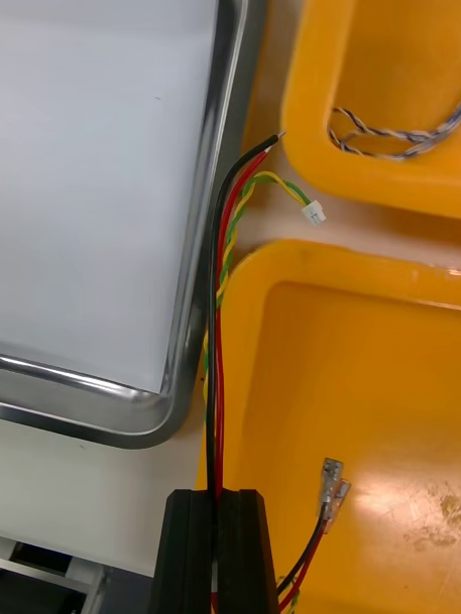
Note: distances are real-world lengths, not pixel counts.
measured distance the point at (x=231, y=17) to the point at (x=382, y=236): 126 mm.
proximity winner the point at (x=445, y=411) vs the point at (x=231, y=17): The point at (x=231, y=17).
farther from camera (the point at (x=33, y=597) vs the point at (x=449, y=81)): The point at (x=33, y=597).
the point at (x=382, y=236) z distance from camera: 208 mm.
